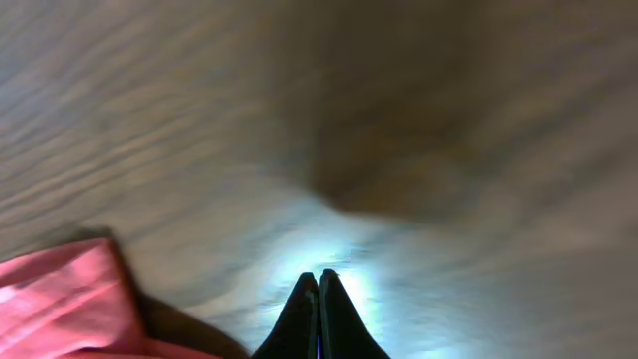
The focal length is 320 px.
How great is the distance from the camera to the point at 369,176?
0.116m

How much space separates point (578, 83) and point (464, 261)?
67 millimetres

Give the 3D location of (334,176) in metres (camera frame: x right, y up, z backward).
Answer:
(0.007, 0.001, -0.119)

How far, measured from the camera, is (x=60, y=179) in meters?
0.144

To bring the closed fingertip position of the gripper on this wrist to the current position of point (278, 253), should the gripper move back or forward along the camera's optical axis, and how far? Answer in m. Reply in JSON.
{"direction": "forward", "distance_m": 0.034}

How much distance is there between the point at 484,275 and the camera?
0.115 meters

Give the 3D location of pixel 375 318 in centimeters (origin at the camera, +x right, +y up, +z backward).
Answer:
(2.3, -5.5, -12.6)

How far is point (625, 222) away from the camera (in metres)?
0.103

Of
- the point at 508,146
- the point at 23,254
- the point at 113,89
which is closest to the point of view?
the point at 508,146

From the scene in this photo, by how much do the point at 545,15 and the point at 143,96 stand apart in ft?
0.467

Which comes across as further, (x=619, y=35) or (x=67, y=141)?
(x=67, y=141)

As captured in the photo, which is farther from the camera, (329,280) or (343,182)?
(343,182)

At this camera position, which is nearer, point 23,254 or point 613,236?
point 613,236

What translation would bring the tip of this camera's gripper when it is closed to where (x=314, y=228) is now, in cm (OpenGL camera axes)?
(0.0, 1.5, -2.9)

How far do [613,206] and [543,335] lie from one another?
1.99 inches

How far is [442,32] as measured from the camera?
0.337 feet

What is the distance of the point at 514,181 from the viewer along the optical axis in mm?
107

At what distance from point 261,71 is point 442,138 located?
0.067 metres

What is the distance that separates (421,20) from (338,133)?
45 millimetres

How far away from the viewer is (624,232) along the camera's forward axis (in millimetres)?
103

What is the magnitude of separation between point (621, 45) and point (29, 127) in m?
0.222

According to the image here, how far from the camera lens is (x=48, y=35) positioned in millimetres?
131

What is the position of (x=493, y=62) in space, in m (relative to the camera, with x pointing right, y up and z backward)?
(0.056, 0.037, -0.101)

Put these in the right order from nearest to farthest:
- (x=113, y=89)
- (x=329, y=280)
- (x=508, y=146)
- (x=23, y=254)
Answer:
(x=329, y=280)
(x=508, y=146)
(x=113, y=89)
(x=23, y=254)

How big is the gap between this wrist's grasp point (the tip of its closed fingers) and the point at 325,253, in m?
0.031

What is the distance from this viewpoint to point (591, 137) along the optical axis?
100 millimetres

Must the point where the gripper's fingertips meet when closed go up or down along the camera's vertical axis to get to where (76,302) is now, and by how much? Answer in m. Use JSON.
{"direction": "down", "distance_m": 0.020}
